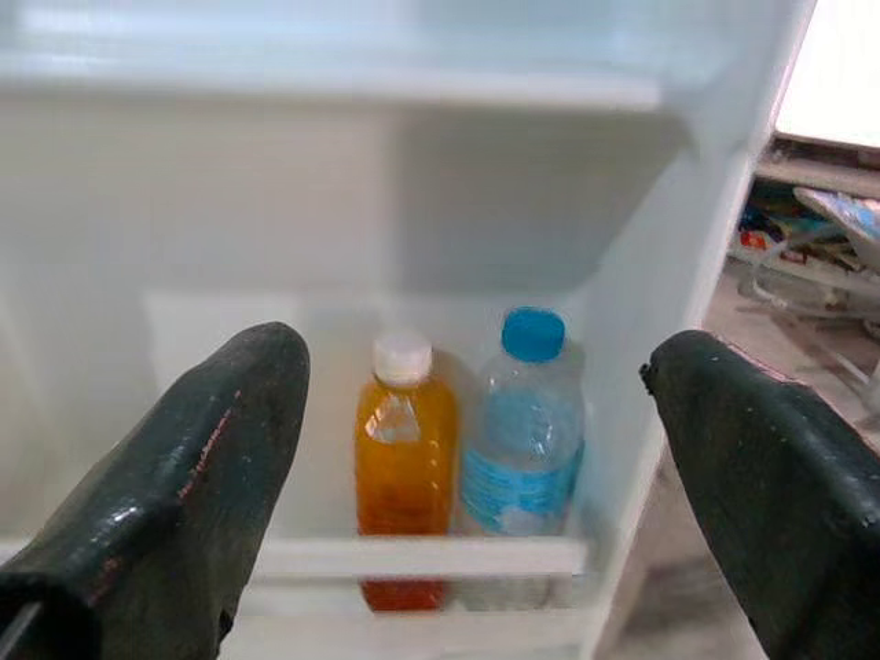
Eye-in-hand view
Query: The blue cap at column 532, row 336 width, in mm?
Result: 29 mm or so.
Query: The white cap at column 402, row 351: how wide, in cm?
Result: It measures about 3.0 cm.
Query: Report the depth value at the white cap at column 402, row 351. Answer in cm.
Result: Somewhere near 28.4 cm.
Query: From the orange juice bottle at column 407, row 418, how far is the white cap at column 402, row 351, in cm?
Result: It comes to 3.7 cm.
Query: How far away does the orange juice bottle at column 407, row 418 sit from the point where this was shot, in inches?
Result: Maybe 11.5 in.
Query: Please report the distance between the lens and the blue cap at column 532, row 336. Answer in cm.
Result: Depth: 26.3 cm.
